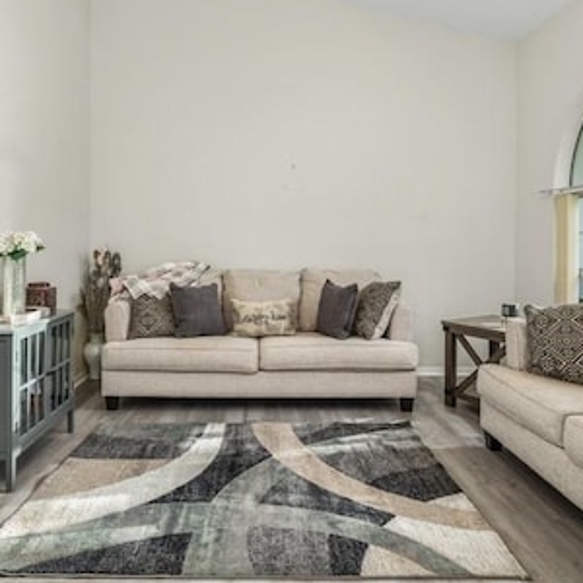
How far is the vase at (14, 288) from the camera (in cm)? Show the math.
Endpoints: (10, 258), (9, 319)
Physical size ≈ 32.8 cm
Size in pixels = sqrt((10 - 9)^2 + (319 - 258)^2) = 61 px
Focal length ≈ 550 px
Distance from the camera = focal length * physical size / size in pixels = 550 * 32.8 / 61 = 295.7 cm
